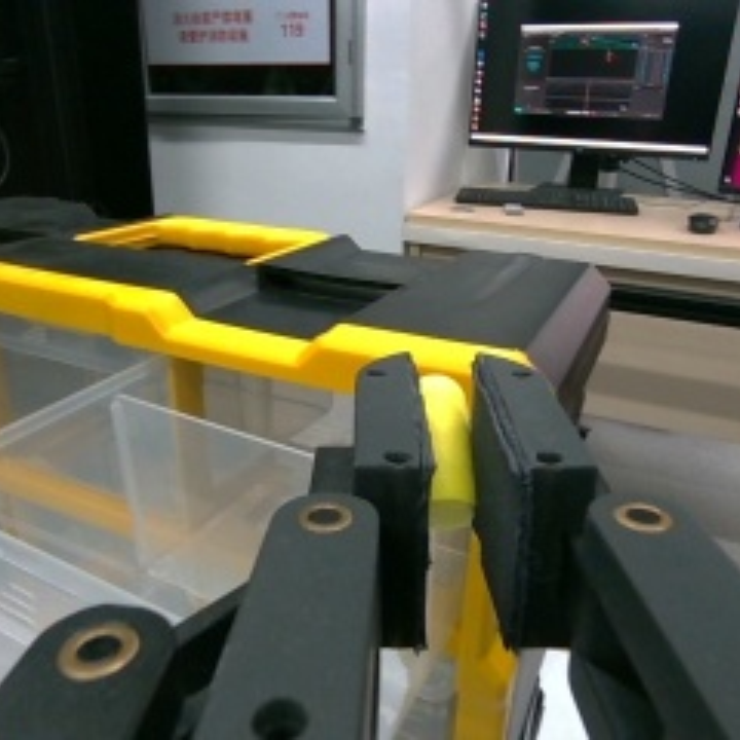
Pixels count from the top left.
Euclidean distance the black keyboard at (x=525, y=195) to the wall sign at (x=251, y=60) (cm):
71.3
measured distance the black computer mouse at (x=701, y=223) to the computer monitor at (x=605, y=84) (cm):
45.2
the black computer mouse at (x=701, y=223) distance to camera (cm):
135.4
